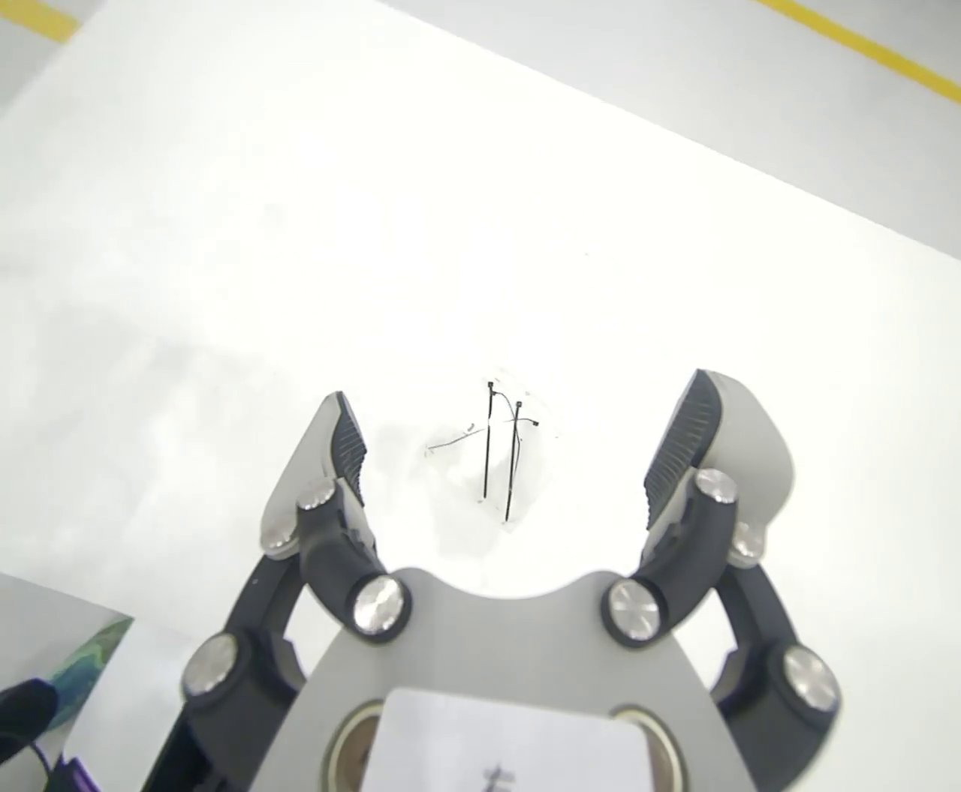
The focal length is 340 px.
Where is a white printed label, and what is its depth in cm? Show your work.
Location: (435, 741)
Opposite edges: (375, 740), (645, 740)
Apparent size = 645 - 375 = 270 px
True size ~ 3.5 cm
Distance = focal length * true size / apparent size = 340 * 3.5 / 270 = 4.4 cm
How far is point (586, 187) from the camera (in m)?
0.354
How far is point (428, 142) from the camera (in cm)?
34.3
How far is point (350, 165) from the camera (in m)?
0.328
